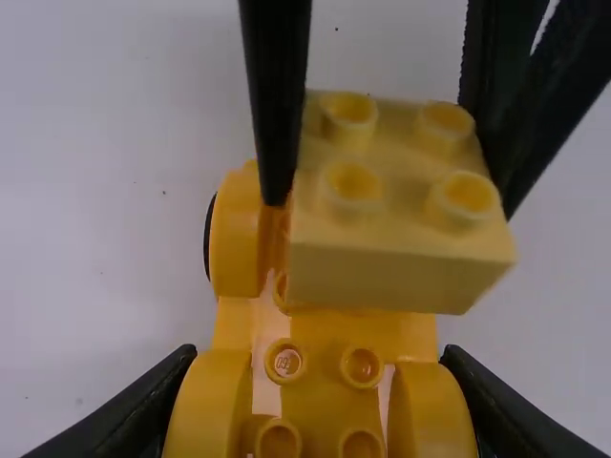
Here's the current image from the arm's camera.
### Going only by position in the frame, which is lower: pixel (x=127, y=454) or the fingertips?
pixel (x=127, y=454)

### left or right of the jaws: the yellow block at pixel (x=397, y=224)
right

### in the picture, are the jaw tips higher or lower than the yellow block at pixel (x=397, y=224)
lower

